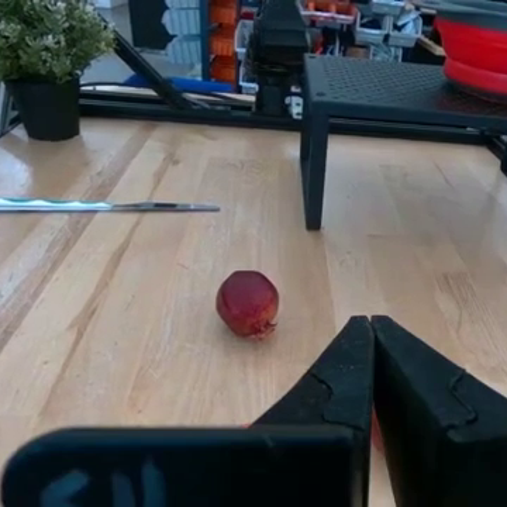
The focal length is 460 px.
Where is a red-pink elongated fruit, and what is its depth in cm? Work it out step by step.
Position in the image: (247, 297)
Opposite edges: (241, 335), (253, 270)
Size in the image = √((253 − 241)² + (335 − 270)²) = 66 px
Real size ≈ 4.8 cm
Depth = focal length × real size / size in the image = 460 × 4.8 / 66 = 33.5 cm
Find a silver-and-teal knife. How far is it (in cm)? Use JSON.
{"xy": [16, 204], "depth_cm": 45.3}
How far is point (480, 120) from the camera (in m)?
0.426
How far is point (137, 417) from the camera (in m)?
0.278
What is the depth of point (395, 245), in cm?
47.5
